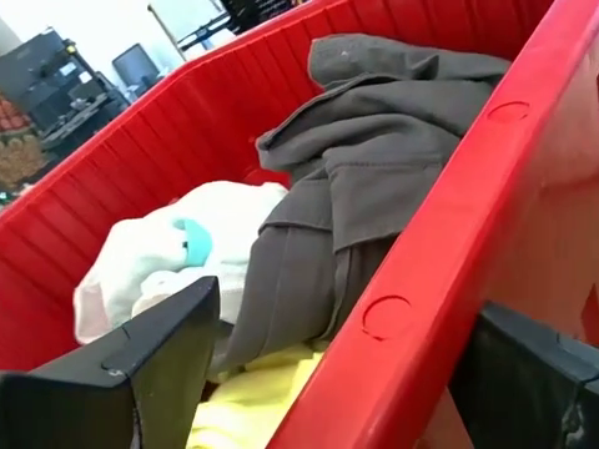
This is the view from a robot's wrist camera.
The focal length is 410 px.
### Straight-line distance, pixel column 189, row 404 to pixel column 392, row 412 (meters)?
Approx. 0.041 metres.

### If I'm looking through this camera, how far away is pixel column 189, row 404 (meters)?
Approx. 0.082 metres.

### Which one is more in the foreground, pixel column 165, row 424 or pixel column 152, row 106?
Pixel column 165, row 424.

